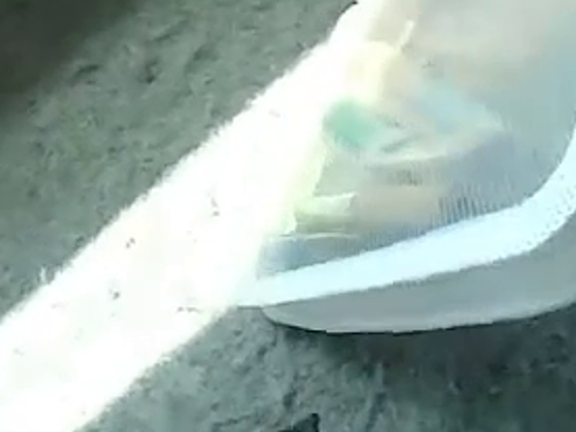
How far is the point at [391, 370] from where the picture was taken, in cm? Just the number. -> 30.2
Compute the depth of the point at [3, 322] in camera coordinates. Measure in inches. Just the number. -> 14.7
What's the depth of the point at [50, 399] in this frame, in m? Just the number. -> 0.349
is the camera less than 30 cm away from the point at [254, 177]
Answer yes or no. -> No
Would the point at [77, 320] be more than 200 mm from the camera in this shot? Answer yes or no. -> Yes
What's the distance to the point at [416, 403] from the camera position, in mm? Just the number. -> 294
